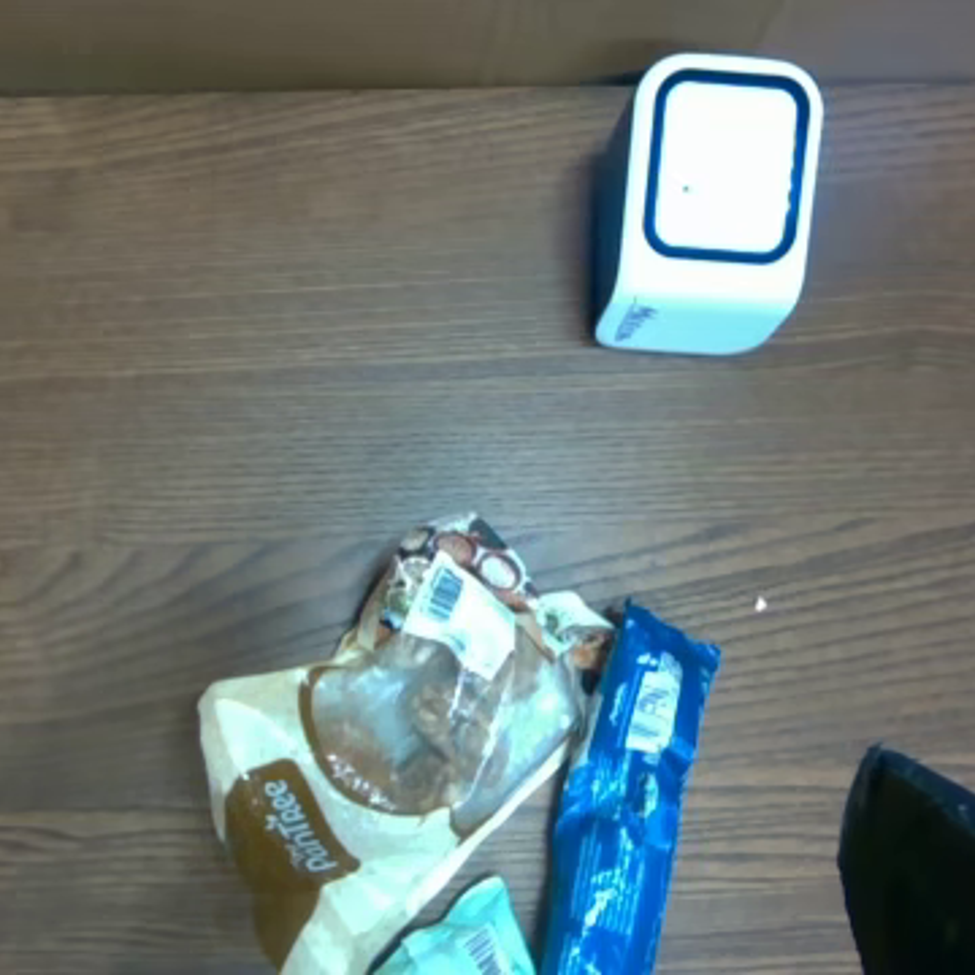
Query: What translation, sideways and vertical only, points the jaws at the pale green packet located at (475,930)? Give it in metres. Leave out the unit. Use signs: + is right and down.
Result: (0.048, 0.276)
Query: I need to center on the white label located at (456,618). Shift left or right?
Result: right
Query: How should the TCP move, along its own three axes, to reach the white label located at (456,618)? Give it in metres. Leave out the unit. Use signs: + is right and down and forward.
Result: (0.040, 0.157, 0.265)
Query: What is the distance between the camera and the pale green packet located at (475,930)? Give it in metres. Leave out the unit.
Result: 0.391
